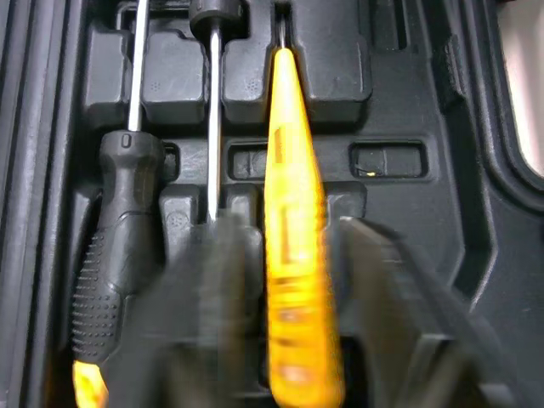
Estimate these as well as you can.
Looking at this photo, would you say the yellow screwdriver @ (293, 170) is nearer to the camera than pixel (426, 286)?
no

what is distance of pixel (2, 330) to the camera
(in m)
Estimated at 0.095 metres.

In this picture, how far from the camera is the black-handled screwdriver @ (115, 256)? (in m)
It's roughly 0.096 metres from the lens.

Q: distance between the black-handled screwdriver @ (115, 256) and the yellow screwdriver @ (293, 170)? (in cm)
Around 5.7 centimetres.

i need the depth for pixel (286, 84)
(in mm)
It's roughly 111 millimetres from the lens.

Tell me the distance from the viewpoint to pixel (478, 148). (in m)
Its depth is about 0.108 metres.

